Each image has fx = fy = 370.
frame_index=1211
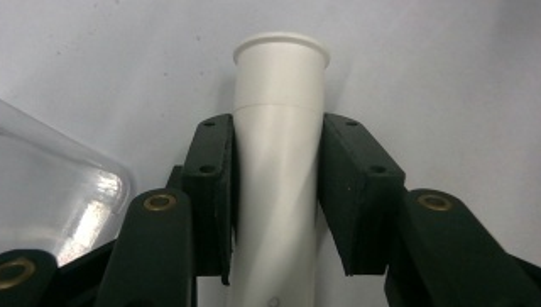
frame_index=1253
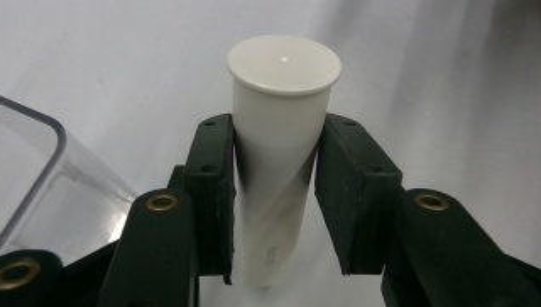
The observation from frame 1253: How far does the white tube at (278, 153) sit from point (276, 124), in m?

0.008 m.

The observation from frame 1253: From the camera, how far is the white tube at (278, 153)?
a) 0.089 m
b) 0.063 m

a)

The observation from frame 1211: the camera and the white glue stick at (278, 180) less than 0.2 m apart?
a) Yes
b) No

a)

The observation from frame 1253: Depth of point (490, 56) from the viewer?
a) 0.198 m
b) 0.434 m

a)

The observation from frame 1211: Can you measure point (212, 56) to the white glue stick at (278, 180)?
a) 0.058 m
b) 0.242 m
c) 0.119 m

a)

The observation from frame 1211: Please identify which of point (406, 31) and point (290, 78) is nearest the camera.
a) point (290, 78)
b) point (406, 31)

a)

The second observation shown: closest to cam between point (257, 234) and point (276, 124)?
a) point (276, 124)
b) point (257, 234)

a)

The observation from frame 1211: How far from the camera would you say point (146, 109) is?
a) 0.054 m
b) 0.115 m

b)

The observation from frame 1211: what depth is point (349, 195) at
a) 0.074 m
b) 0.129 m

a)

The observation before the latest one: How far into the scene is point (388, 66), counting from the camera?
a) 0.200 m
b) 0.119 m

b)

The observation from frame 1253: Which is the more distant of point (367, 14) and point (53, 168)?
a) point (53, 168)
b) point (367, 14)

b)

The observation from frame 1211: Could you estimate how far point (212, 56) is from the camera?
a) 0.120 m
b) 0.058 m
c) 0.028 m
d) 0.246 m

a)

